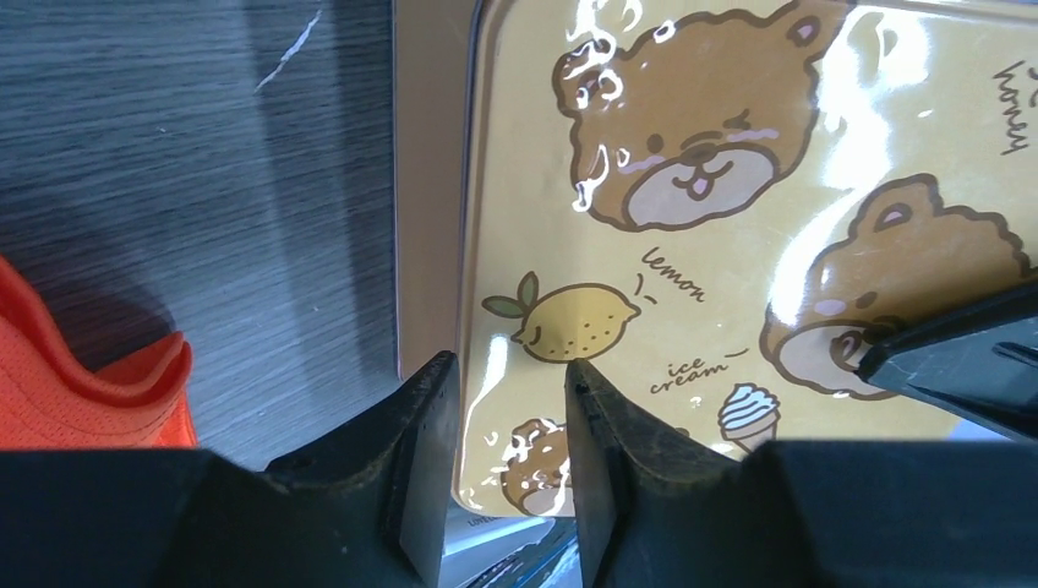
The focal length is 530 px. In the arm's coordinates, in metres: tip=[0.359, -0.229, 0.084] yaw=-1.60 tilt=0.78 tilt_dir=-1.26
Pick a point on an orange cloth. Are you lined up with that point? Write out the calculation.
Orange cloth: at (70, 409)
Spot straight below the gripper: (499, 352)
Gap right in the picture ≈ -0.090 m
Gap up in the picture ≈ 0.024 m, after correcting for the viewing angle (in raw pixels, the point is below the landing spot)
Picture right, in the arm's axes = (cos(yaw), sin(yaw)) = (cos(-1.60), sin(-1.60)) = (-0.029, -1.000)
Picture up, in the arm's axes = (-sin(yaw), cos(yaw)) = (1.000, -0.029)
Move = gap right · picture right + gap up · picture up = -0.090 · (-0.029, -1.000) + 0.024 · (1.000, -0.029) = (0.027, 0.089) m
Goal = tip + move = (0.359, -0.229) + (0.027, 0.089) = (0.386, -0.140) m
Distance to move = √(0.027² + 0.089²) = 0.093 m
Lined up (within 0.02 m)? 0.093 ≥ 0.02, so no
